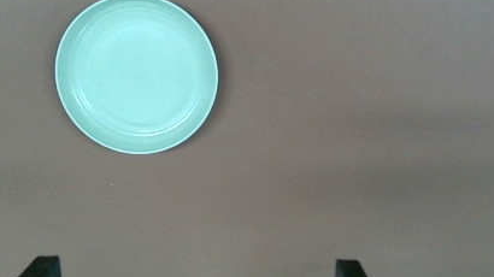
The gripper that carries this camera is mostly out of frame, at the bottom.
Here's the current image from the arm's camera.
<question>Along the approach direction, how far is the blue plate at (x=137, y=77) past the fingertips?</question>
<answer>43.5 cm</answer>
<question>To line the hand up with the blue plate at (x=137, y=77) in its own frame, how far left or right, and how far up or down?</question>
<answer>10.5 cm left; 3.9 cm up</answer>
